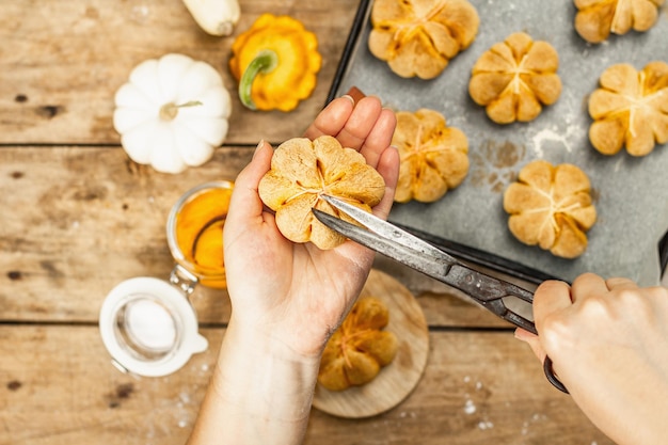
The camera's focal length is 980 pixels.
Let me know the length of the glass jar at pixel (163, 304).
Answer: roughly 6.6 in
Looking at the picture, what's the actual width of the white pumpkin at pixel (172, 113)?
Answer: roughly 3.8 in
which one is more distant the metal kitchen shears at pixel (432, 266) or the white pumpkin at pixel (172, 113)
Answer: the white pumpkin
At what distance from the camera does the yellow squash at pixel (275, 63) appear?
Answer: roughly 31.1 in
How far away from the viewer does the jar lid at pixel (149, 327) sit?
Answer: roughly 31.1 in
How wide should I open the fingers to get around the yellow squash at pixel (275, 63)?
Answer: roughly 3.0 in
